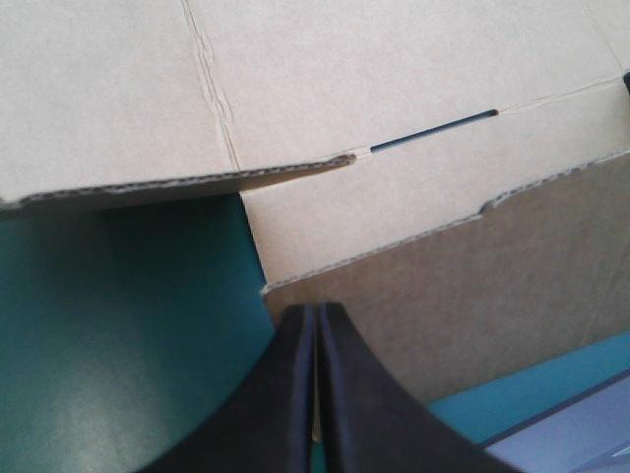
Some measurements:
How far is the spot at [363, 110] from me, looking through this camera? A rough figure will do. I'd say 0.23 m.
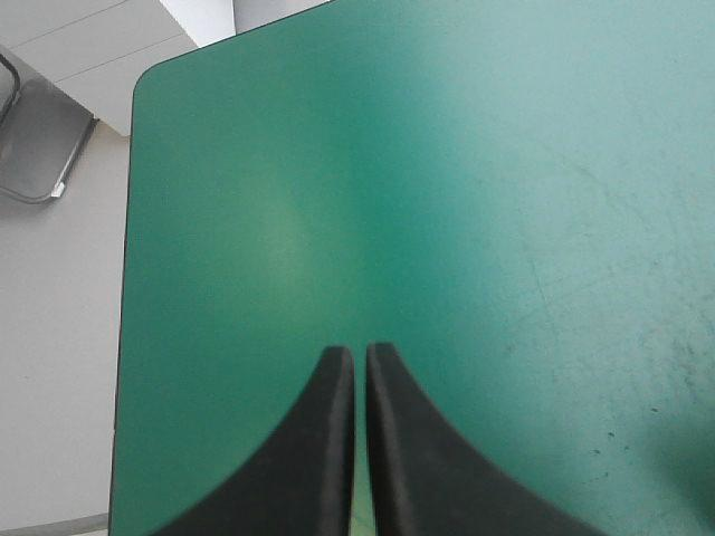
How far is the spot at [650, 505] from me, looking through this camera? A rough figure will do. I'd say 0.33 m.
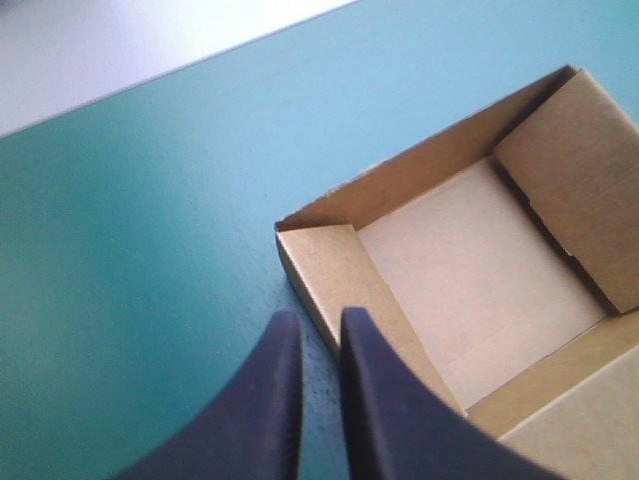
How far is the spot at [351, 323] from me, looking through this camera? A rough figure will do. I'd say 0.11 m.
